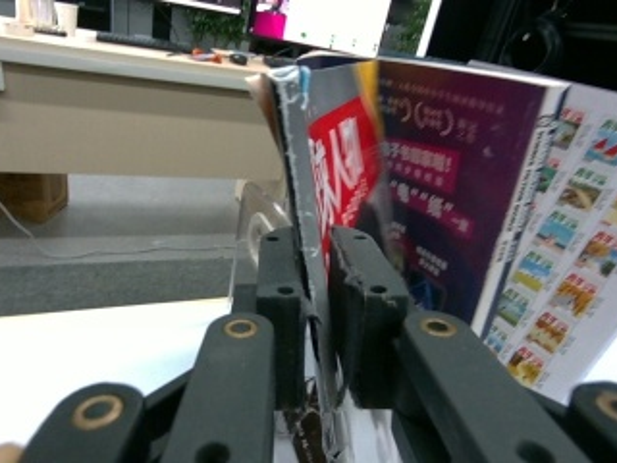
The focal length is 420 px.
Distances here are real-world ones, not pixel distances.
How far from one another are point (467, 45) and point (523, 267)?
1273 millimetres

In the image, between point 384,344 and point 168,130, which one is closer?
point 384,344

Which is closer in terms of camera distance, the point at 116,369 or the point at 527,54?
the point at 116,369

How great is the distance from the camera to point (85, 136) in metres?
1.333

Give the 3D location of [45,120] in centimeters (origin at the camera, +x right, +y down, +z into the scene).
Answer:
(-83.3, -35.1, 125.9)

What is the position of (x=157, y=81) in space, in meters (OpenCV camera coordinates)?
(-0.500, -0.493, 1.342)

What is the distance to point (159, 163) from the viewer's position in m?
1.484

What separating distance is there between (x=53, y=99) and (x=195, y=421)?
1485 millimetres

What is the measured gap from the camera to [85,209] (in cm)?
183.3

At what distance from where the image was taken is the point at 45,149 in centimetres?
130.2

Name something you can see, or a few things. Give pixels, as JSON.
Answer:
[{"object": "thin sheaf", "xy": [317, 290]}]

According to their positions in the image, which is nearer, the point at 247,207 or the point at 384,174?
the point at 384,174

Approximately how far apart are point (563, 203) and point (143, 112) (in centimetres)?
133.8

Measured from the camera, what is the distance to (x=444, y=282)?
0.246 m

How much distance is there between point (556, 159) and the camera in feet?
1.110

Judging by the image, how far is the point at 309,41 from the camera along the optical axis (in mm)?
1874

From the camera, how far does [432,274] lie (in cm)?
25.7

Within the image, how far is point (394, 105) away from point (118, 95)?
130.6 cm
